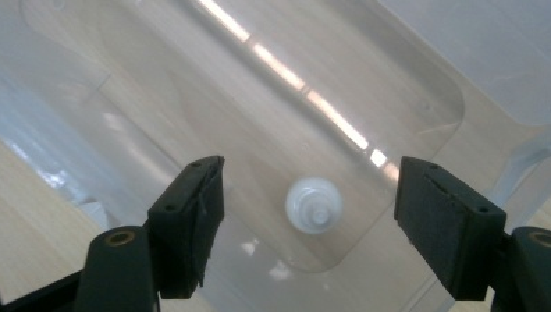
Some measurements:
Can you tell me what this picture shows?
Two dark gripper fingers are open above a clear plastic container with a small, round whitish object in it, on a light wood-look surface.
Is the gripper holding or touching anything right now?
No, it appears to be empty.
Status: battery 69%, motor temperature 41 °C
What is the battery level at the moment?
69%
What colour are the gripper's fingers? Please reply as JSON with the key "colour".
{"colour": "black"}
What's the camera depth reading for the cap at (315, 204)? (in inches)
The distance from the camera to the cap at (315, 204) is 9in.
